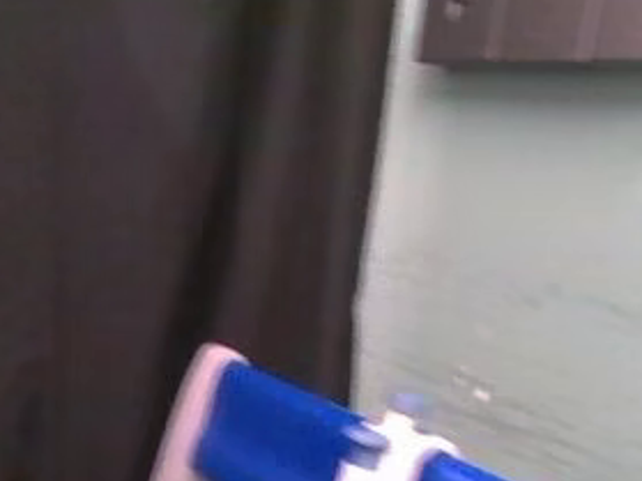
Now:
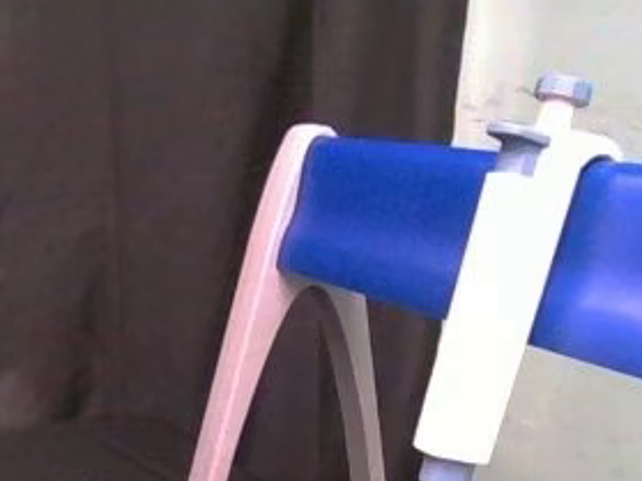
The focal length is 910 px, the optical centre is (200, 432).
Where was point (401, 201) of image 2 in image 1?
[290, 440]
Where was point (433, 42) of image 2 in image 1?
[346, 208]
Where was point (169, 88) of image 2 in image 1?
[107, 239]
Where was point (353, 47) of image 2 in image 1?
[274, 208]
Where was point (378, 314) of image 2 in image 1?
hidden
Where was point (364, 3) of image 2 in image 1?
[286, 172]
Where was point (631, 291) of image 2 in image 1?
out of view
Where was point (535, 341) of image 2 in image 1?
out of view
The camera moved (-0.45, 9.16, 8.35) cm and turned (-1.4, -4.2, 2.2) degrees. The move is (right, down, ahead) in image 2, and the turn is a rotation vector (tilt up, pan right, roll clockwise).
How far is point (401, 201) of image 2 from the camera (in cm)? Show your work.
Match in image 1: (290, 440)
Lens distortion: small
Corrected for the turn = (290, 440) rotated by (1.4, 4.2, -2.2) degrees = (358, 413)
Disparity in y = 413 − 201 = 212 px
Pixels from centre = 413 − 432 = -19 px
Depth = (focal length × move down − pixels from centre × move ahead) ÷ disparity = (910 × 9.16 − (-19) × 8.35) ÷ 212 = (8335.6 − (-158.65)) ÷ 212 = 8494.25 ÷ 212 = 40.1 cm
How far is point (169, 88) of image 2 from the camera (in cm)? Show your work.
Match in image 1: (107, 239)
Lens distortion: small
Corrected for the turn = (107, 239) rotated by (1.4, 4.2, -2.2) degrees = (166, 219)
Disparity in y = 219 − 88 = 131 px
Pixels from centre = 219 − 432 = -213 px
Depth = (focal length × move down − pixels from centre × move ahead) ÷ disparity = (910 × 9.16 − (-213) × 8.35) ÷ 131 = (8335.6 − (-1778.55)) ÷ 131 = 10114.15 ÷ 131 = 77.2 cm
